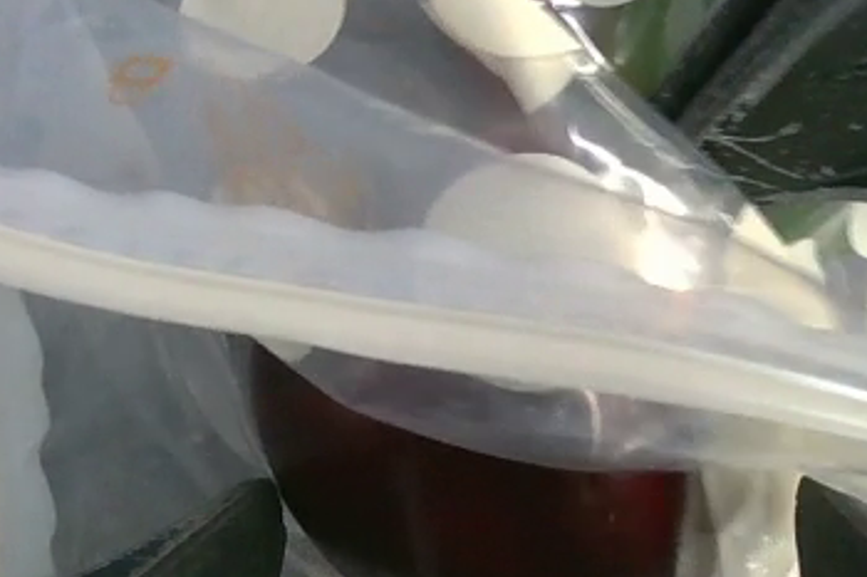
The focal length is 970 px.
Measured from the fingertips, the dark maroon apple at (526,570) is 13 mm away.
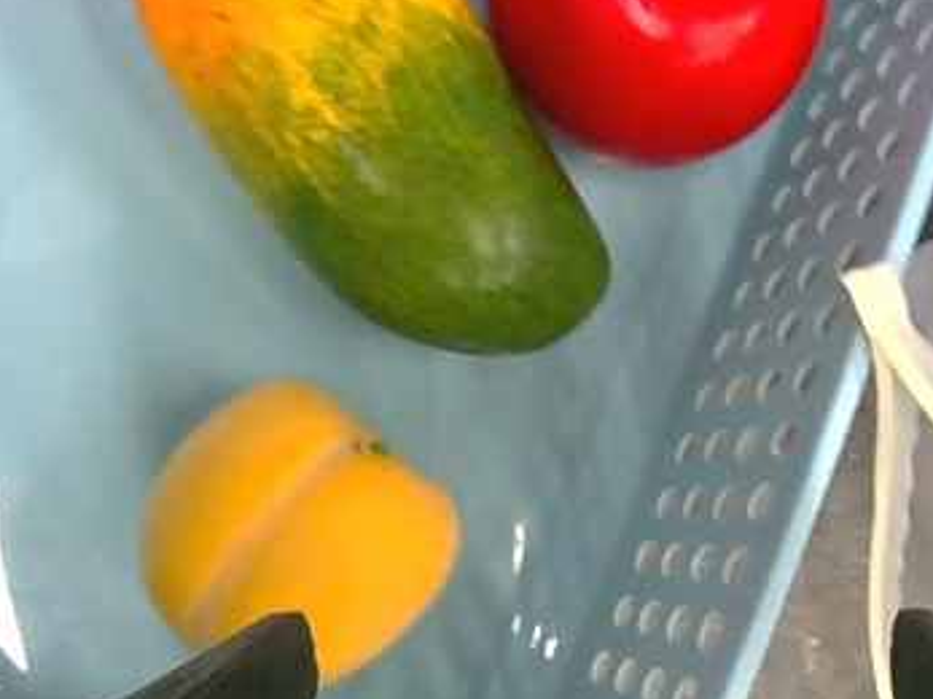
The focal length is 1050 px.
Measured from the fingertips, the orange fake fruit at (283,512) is 83 mm away.
